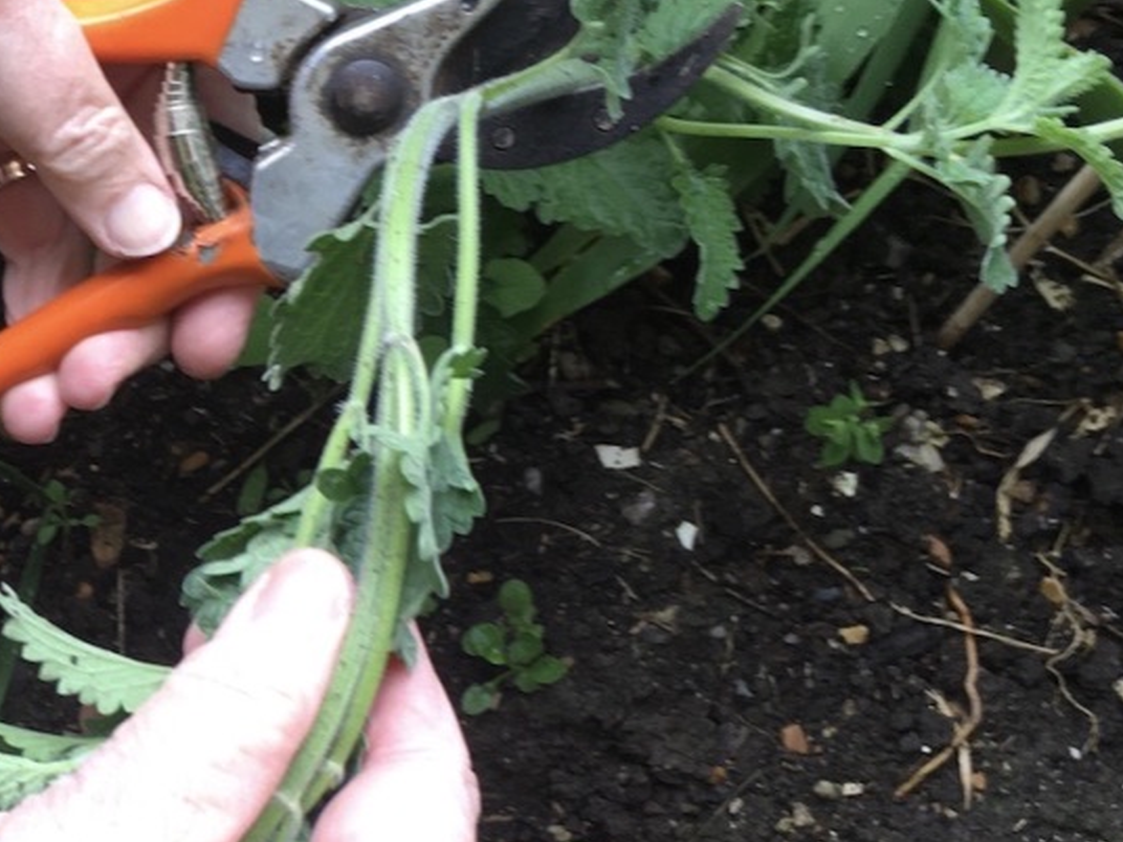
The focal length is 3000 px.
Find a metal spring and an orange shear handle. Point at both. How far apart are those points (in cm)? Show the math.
Metal spring: pixel (189, 145), depth ≈ 67.6 cm
Orange shear handle: pixel (103, 21), depth ≈ 66.4 cm
Gap across the image ≈ 3.2 cm
Depth gap = 67.6 − 66.4 = 1.2 cm
Distance = √(gap across the image² + depth gap²) = √(3.2² + 1.2²) = 3.4 cm
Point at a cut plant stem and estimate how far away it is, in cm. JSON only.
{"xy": [392, 484], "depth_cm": 59.0}
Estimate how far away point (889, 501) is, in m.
0.83
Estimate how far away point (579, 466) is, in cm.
84.1
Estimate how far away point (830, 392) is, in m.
0.84
